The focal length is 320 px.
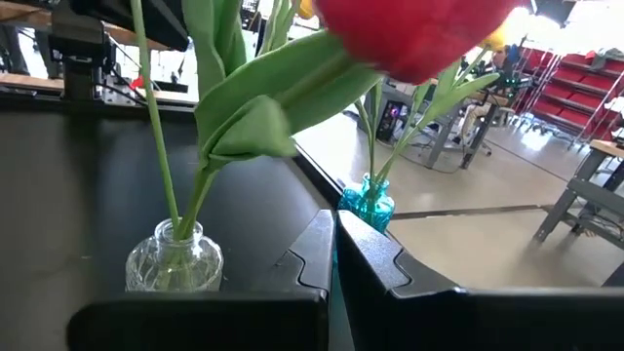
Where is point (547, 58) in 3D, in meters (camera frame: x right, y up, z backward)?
(3.848, 1.852, -5.071)

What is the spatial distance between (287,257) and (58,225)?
36.2 centimetres

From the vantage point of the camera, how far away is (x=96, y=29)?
51.5 cm

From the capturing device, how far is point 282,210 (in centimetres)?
45.3

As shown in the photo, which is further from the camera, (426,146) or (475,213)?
(426,146)

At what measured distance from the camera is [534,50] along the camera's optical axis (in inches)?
198.36

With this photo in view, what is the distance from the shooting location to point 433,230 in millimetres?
2147

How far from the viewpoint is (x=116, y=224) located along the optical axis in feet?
1.138

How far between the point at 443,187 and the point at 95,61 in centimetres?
278.6

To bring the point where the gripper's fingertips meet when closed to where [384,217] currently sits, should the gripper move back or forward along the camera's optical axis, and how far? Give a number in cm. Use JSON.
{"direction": "forward", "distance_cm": 25.0}

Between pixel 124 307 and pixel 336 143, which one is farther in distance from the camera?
pixel 336 143

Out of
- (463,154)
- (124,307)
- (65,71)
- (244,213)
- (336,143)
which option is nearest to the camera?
(124,307)

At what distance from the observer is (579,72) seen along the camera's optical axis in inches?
195.25

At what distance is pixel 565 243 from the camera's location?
96.03 inches

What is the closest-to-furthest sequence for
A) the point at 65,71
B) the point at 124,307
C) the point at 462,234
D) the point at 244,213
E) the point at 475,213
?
the point at 124,307, the point at 244,213, the point at 65,71, the point at 462,234, the point at 475,213

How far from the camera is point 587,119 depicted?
16.430 ft

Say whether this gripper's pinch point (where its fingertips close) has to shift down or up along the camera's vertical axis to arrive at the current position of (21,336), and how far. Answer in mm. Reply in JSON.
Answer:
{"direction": "down", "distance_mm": 100}

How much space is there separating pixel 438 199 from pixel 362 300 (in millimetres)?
2742

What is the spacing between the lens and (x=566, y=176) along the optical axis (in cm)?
392.5

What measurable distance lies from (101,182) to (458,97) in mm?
444

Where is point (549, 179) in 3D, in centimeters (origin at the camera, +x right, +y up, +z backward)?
(288.5, -8.9, -377.6)

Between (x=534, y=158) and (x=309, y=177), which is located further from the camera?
(x=534, y=158)

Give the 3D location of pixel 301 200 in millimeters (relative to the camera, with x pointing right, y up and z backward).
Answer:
(-12, -43, -490)

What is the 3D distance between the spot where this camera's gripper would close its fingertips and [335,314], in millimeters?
241

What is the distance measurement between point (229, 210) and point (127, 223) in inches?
4.73

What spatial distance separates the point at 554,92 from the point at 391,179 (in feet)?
14.269

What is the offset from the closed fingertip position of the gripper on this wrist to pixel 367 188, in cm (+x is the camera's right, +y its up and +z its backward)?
(5.5, 0.0, -25.3)
